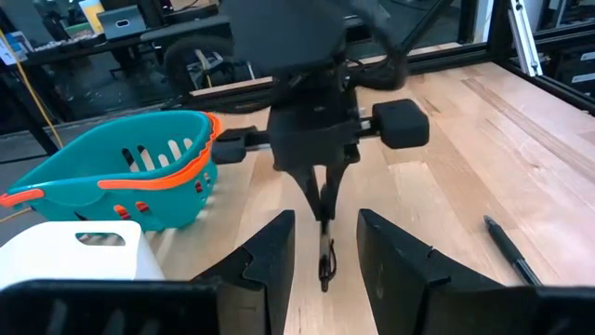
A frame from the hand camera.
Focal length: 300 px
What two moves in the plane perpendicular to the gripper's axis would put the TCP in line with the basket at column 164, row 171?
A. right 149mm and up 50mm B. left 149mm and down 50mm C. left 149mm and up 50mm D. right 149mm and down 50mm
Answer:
B. left 149mm and down 50mm
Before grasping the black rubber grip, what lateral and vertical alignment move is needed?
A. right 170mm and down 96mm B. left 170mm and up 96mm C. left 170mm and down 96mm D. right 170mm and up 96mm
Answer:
A. right 170mm and down 96mm
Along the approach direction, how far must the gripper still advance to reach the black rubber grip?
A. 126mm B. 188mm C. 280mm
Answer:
A. 126mm
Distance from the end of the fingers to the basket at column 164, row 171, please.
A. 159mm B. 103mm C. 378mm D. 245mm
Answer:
D. 245mm
